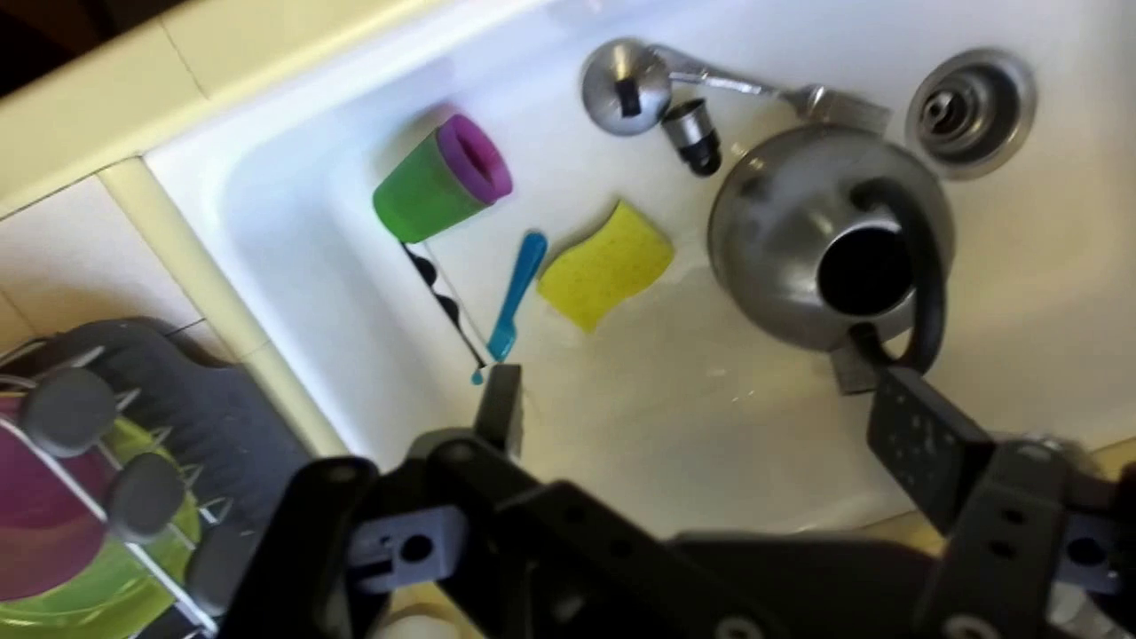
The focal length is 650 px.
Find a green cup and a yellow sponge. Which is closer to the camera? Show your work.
Green cup: at (415, 191), depth ~ 50.7 cm
Yellow sponge: at (608, 266), depth ~ 58.5 cm
Comparison: 50.7 < 58.5
Closer: green cup
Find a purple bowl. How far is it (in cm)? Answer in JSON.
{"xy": [44, 532], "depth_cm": 41.2}
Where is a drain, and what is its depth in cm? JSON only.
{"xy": [972, 110], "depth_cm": 56.9}
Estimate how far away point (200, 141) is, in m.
0.415
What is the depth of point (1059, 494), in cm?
10.4
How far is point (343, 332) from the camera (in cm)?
53.7
